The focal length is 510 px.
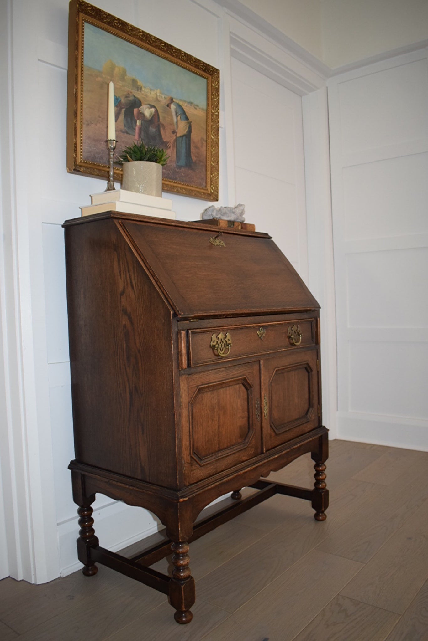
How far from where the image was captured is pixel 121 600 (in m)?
1.68

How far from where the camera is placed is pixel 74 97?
1.85 m

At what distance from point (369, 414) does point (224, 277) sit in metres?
2.15

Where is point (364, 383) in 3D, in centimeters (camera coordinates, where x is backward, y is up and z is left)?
(-354, -43, -104)

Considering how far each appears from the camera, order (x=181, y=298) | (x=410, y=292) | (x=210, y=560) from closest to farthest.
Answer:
(x=181, y=298), (x=210, y=560), (x=410, y=292)

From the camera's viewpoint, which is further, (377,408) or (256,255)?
(377,408)

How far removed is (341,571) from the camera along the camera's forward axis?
180 centimetres

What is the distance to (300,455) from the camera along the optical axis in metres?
1.98

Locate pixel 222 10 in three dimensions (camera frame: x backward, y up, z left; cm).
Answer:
(-269, 162, -5)

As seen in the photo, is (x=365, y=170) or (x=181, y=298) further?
(x=365, y=170)

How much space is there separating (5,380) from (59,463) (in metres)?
0.36

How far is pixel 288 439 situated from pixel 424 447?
65.0 inches

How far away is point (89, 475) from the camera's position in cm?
176

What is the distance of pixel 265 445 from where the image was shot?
1.84 m

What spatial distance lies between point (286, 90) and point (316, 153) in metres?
0.47

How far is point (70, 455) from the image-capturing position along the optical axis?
190 cm

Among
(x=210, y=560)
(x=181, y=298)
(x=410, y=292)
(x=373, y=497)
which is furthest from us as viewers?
(x=410, y=292)

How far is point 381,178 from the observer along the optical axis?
3422 millimetres

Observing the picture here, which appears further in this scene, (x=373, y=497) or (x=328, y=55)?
(x=328, y=55)

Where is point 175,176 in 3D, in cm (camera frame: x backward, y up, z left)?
(-231, 65, 17)

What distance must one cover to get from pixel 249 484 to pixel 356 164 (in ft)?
8.30

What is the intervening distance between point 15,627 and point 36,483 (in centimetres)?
43

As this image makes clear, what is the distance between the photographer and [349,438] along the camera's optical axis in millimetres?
3570
